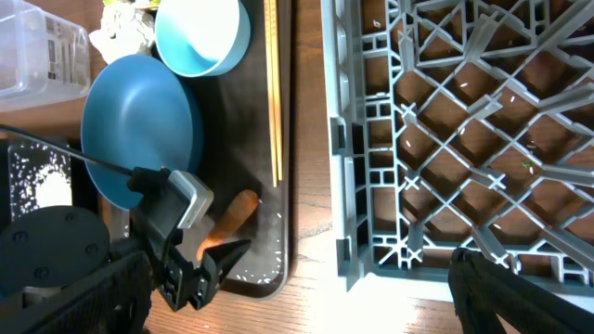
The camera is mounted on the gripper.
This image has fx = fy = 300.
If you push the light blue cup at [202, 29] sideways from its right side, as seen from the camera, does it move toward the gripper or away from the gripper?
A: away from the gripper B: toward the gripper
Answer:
A
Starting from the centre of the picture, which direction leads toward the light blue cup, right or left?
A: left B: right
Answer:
A
